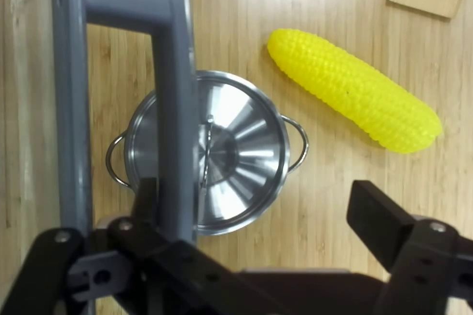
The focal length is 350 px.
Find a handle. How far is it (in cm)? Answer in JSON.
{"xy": [304, 152], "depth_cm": 31.6}
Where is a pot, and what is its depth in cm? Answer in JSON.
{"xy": [245, 171], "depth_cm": 25.9}
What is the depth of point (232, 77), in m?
0.253
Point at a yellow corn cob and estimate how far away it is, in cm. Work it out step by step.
Location: (401, 123)
Opposite edges: (272, 33), (431, 143)
Apparent span = √((431 − 272)² + (143 − 33)²) = 193 px
Actual span ≈ 15.2 cm
Depth = focal length × actual span / apparent span = 350 × 15.2 / 193 = 27.6 cm
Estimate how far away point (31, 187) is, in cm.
32.5
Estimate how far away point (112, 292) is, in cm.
11.7
